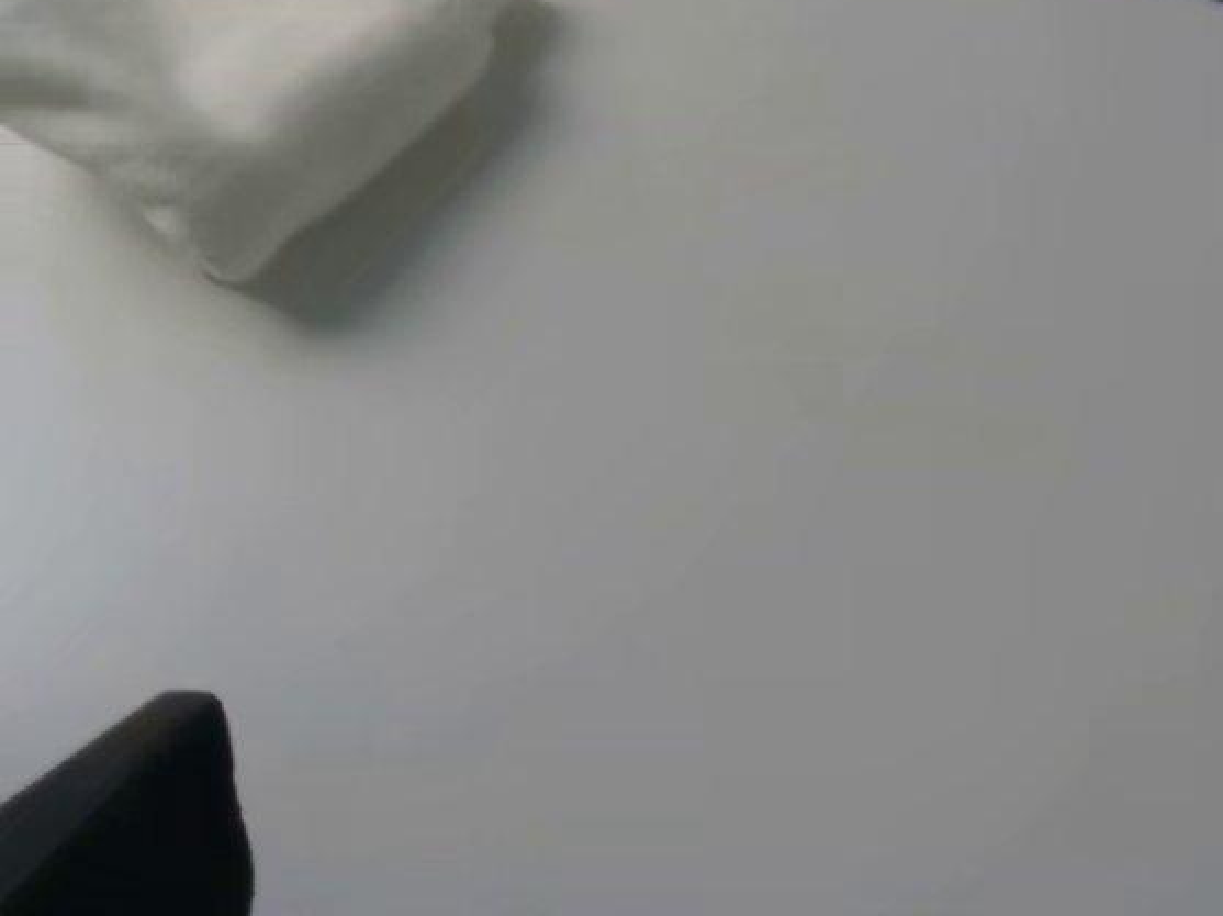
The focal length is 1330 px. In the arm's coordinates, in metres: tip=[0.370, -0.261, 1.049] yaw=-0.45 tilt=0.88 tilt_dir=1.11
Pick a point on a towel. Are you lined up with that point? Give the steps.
Towel: pixel (244, 60)
Where the gripper would land, going straight down: below the image
Error right in the image ≈ -0.158 m
Error up in the image ≈ 0.317 m
Image right, in the arm's axes = (cos(yaw), sin(yaw)) = (cos(-0.45), sin(-0.45)) = (0.900, -0.435)
Image up, in the arm's axes = (-sin(yaw), cos(yaw)) = (0.435, 0.900)
Move = error right × image right + error up × image up = -0.158 × (0.900, -0.435) + 0.317 × (0.435, 0.900) = (-0.004, 0.354) m
Target = tip + move = (0.370, -0.261) + (-0.004, 0.354) = (0.366, 0.093) m
Distance to move = √((-0.004)² + 0.354²) = 0.354 m
Lined up (within 0.02 m)? 0.354 ≥ 0.02, so no
